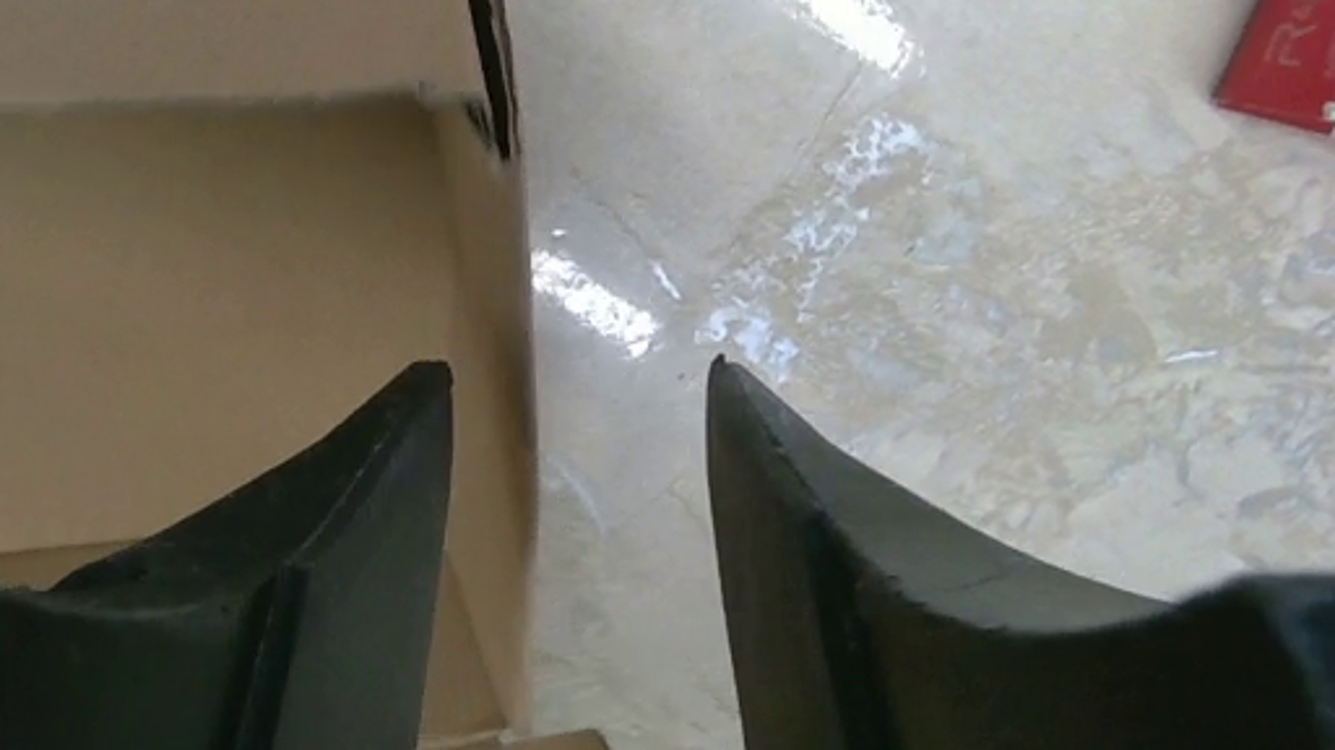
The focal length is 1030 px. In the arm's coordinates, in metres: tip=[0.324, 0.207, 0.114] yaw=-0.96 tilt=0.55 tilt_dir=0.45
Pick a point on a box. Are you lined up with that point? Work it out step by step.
Box: pixel (1312, 66)
Where the gripper would land: (537, 189)
Error right in the picture ≈ 0.169 m
Error up in the picture ≈ 0.032 m
Picture right, in the arm's axes = (cos(yaw), sin(yaw)) = (cos(-0.96), sin(-0.96)) = (0.574, -0.819)
Picture up, in the arm's axes = (-sin(yaw), cos(yaw)) = (0.819, 0.574)
Move = error right × picture right + error up × picture up = 0.169 × (0.574, -0.819) + 0.032 × (0.819, 0.574) = (0.123, -0.120) m
Goal = tip + move = (0.324, 0.207) + (0.123, -0.120) = (0.447, 0.087) m
Length of the move = √(0.123² + (-0.120)²) = 0.172 m
Lined up (within 0.02 m)? 0.172 ≥ 0.02, so no
